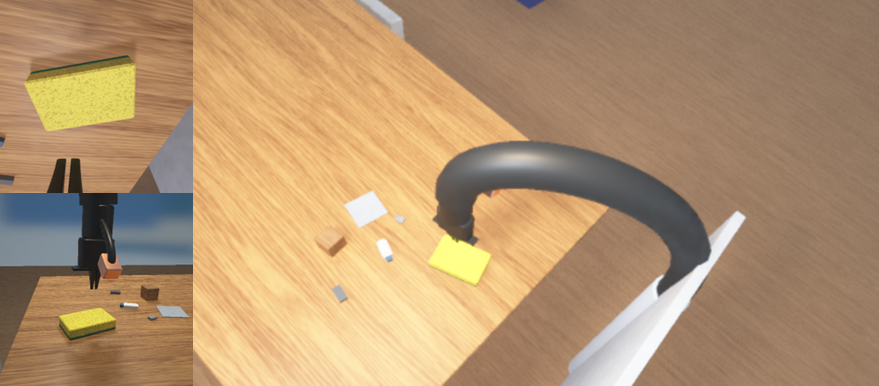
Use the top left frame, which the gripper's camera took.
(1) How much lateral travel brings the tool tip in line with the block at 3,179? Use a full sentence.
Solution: The horizontal offset in the image from the tool tip to the block at 3,179 is 14.1 cm to the left.
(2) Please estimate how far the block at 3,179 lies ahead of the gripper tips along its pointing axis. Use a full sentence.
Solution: Only counting the approach direction, the block at 3,179 is forward of the fingertip plane by 8.8 cm.
